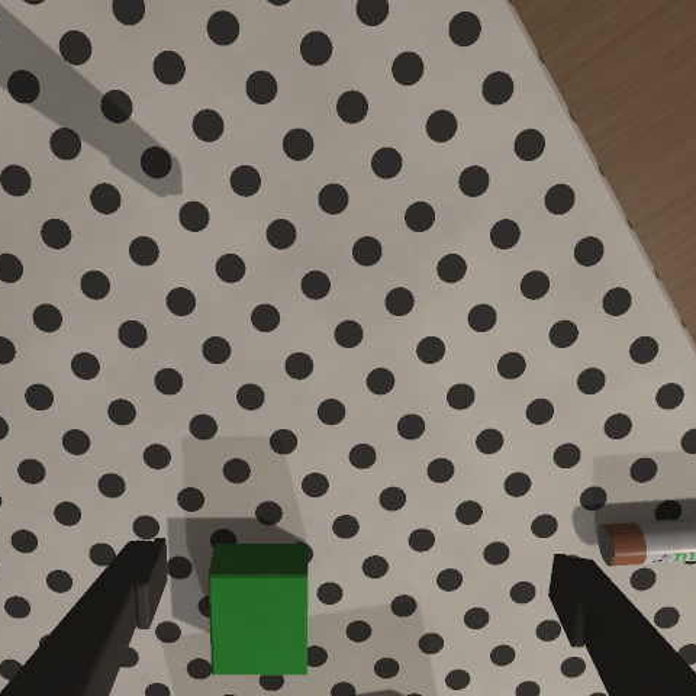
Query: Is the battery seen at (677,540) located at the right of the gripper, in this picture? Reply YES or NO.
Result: YES
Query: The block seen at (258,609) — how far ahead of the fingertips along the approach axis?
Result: 8.4 centimeters
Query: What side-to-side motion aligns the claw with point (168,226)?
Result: Left: 5.8 centimeters
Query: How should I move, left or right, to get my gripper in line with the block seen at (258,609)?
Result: Left
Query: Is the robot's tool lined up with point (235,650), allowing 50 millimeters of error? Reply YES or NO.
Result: NO
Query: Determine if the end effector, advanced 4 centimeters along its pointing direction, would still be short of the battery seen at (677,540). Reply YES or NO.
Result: YES
